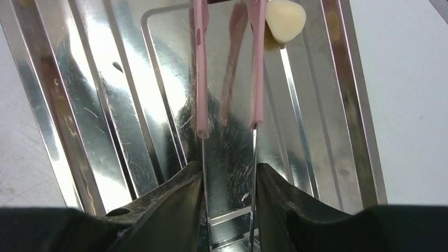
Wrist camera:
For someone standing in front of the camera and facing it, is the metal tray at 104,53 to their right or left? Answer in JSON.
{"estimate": "right"}
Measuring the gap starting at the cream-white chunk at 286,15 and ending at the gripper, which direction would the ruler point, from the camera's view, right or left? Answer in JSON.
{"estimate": "left"}
